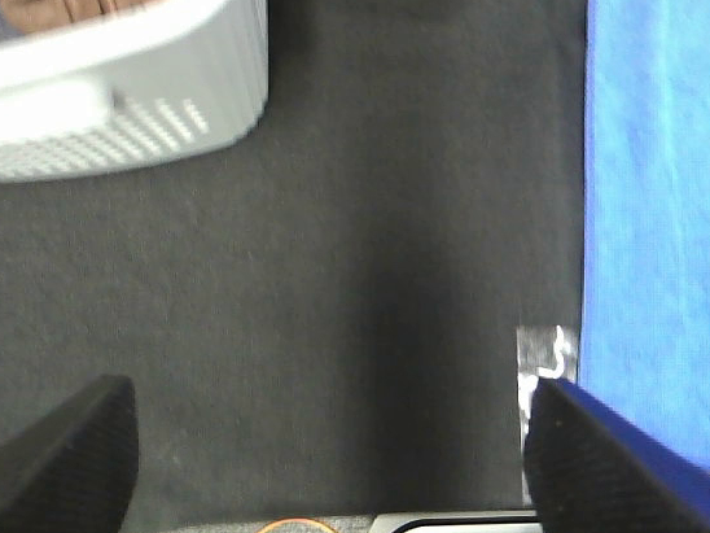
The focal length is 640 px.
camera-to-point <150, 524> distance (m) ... 0.378
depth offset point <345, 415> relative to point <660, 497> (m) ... 0.305
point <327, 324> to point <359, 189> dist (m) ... 0.086
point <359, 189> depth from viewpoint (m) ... 0.396
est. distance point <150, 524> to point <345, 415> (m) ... 0.130
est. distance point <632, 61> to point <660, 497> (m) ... 0.389
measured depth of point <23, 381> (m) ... 0.378
